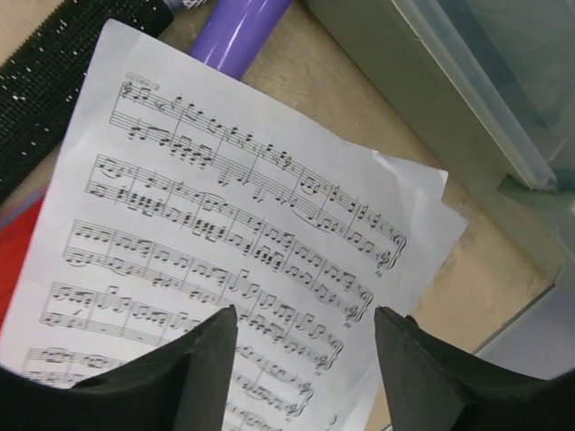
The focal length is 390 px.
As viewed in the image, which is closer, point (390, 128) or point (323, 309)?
point (323, 309)

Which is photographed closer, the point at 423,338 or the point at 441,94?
the point at 423,338

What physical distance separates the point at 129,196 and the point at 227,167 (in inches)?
2.26

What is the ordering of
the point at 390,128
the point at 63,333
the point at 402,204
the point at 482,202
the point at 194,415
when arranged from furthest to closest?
the point at 482,202
the point at 390,128
the point at 63,333
the point at 402,204
the point at 194,415

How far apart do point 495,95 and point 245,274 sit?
16.6 cm

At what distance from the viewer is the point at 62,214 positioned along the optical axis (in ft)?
0.72

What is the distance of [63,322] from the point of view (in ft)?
0.79

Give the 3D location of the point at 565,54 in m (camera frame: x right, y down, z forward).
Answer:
(0.103, -0.060, 0.137)

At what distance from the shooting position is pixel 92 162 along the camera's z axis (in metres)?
0.21

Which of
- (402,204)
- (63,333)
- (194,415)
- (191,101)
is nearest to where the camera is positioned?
(194,415)

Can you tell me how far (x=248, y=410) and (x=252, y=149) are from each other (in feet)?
0.58

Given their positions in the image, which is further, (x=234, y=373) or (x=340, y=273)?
(x=234, y=373)

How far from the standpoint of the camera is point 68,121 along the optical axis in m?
0.20

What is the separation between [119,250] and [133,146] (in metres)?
0.06

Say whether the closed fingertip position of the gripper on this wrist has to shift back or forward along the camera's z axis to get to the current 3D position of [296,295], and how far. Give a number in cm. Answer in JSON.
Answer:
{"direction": "forward", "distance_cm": 8.8}

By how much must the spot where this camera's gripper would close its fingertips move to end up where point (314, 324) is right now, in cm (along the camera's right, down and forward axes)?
(0.9, 2.8, 8.8)

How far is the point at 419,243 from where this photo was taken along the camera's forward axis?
18.4 cm

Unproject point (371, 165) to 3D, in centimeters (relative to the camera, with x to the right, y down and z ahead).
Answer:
(4.2, -2.5, 19.2)

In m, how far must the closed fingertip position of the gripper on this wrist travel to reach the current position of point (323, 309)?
0.09

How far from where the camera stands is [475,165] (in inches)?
9.95

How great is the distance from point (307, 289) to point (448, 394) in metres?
0.16

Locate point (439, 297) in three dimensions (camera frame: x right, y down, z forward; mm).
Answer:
(143, 77, 357)

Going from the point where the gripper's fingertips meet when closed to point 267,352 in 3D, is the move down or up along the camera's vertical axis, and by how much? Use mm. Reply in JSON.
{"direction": "down", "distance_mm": 50}

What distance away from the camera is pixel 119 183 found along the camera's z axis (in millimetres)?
221

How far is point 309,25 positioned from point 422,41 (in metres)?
0.11

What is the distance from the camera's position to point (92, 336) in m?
0.25

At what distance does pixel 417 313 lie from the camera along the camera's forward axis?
35.3 centimetres
